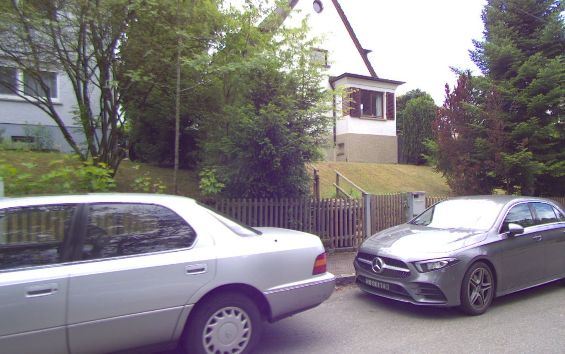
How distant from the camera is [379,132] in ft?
67.5

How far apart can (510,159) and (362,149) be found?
983 cm

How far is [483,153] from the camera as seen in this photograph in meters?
12.1

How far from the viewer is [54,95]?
48.6 feet

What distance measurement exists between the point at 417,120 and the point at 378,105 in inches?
124

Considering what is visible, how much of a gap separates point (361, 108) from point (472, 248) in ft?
62.9

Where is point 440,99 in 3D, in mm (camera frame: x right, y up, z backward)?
(5512, 2595, -12762)

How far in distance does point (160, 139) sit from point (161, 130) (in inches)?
12.0

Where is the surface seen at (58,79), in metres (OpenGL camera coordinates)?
(-8.33, 3.50, -14.80)

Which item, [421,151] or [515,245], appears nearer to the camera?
[515,245]

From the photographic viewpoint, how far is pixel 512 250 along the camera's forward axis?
4800 mm

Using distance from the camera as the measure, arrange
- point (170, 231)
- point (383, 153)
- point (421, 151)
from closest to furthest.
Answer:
point (170, 231), point (421, 151), point (383, 153)

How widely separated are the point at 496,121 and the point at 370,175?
5.54m

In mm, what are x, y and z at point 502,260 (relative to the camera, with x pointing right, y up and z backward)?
(2941, -1075, -4814)

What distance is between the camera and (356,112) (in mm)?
20015

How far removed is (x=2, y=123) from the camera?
14.1 metres

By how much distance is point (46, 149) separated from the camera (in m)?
12.1

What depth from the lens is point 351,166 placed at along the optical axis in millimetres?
15764

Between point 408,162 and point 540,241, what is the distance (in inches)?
514

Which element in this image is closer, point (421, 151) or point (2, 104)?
point (2, 104)

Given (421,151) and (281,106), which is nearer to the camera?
(281,106)

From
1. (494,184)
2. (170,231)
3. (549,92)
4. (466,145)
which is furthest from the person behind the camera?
(494,184)

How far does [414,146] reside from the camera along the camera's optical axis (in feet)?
60.7
